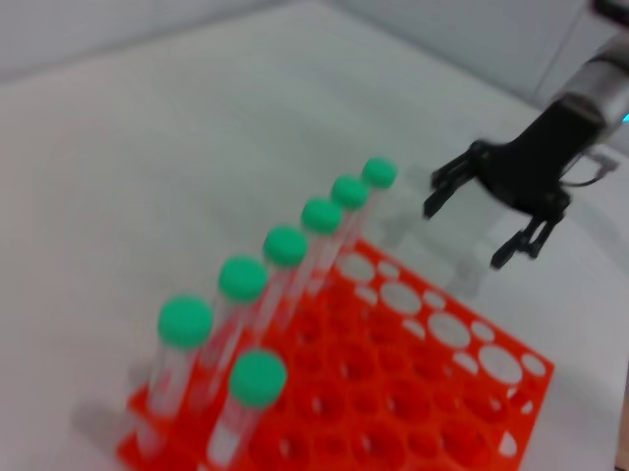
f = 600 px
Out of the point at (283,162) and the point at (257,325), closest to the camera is the point at (257,325).
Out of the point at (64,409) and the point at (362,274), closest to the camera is the point at (64,409).
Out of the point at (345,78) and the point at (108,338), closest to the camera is the point at (108,338).
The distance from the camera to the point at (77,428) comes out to 31.1 centimeters.
